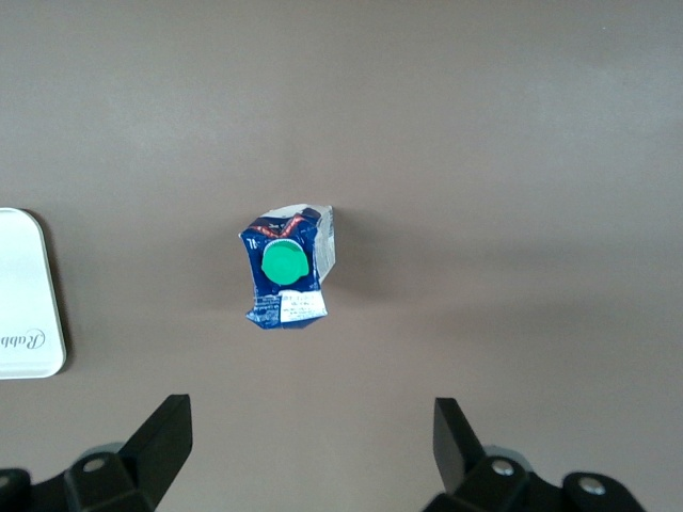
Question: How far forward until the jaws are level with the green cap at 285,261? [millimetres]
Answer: 139

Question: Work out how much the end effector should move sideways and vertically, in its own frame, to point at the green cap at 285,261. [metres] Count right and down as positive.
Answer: (-0.03, -0.04)

